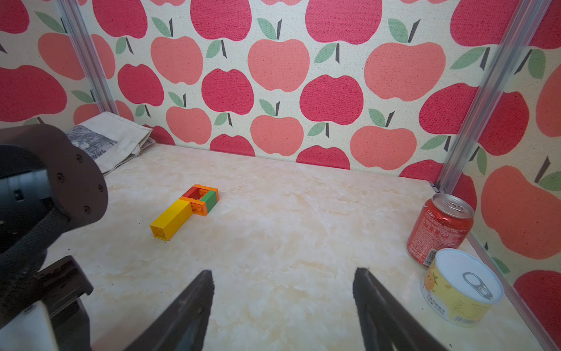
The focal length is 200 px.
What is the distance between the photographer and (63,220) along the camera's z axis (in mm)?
129

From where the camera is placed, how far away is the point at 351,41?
20.68 inches

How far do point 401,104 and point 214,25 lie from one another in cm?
57.7

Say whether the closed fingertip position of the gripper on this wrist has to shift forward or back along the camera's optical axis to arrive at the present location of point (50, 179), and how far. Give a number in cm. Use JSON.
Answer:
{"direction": "forward", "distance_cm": 2.6}

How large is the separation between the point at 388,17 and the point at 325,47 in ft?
0.530

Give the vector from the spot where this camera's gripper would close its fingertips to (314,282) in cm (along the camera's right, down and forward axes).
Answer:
(5.4, 12.3, 22.9)

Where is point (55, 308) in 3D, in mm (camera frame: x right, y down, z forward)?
(-169, 97, 146)

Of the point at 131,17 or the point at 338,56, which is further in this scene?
the point at 131,17

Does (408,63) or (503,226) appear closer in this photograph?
(503,226)

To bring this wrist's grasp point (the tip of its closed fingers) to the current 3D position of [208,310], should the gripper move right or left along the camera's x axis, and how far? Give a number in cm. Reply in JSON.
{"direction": "left", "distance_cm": 3.6}

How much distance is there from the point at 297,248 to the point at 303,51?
484 mm

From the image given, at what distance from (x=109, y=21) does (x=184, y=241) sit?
2.271 feet

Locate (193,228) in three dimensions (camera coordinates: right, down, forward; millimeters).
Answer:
(-185, 115, 410)

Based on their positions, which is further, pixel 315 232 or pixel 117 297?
pixel 315 232

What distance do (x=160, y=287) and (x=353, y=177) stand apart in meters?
0.527

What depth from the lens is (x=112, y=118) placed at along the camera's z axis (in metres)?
0.668

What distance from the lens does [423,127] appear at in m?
0.584

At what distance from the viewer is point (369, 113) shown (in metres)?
0.595

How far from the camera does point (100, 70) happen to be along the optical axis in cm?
68.0

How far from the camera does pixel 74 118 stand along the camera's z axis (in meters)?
0.668

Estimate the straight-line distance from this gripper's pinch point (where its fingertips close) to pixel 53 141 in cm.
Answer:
16.6

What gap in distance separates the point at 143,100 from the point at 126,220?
1.524ft

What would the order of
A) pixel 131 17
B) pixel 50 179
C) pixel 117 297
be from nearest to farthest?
pixel 50 179 < pixel 117 297 < pixel 131 17

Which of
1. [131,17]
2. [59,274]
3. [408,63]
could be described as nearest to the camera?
[59,274]

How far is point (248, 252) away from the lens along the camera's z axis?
366 mm

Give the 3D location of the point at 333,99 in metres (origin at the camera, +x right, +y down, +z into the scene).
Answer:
(0.158, -0.198, 0.597)

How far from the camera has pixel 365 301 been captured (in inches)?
3.50
